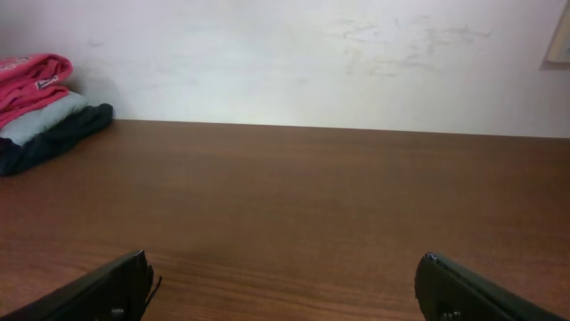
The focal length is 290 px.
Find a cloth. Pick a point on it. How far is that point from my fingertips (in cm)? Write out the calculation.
Where the fingertips would meet: at (281, 265), depth ≈ 9.5 cm
Cloth: at (84, 123), depth ≈ 60.4 cm
Ahead = object depth - fingertip depth = 60.4 - 9.5 = 50.9 cm
Right of the fingertips ≈ -41.8 cm
Down from the fingertips ≈ -11.1 cm
Straight-line distance = √(ahead² + right² + down²) = √(50.9² + (-41.8)² + (-11.1)²) = 66.8 cm
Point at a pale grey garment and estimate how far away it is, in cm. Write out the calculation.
Pixel: (40, 119)
Opposite edges: (38, 110), (49, 128)
Size in pixels = √((49 - 38)² + (128 - 110)²) = 21 px
Physical size ≈ 3.8 cm
Depth = focal length · physical size / size in pixels = 290 · 3.8 / 21 = 52.5 cm
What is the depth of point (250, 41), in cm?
56.2
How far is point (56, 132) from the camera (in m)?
0.55
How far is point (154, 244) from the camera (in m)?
0.34
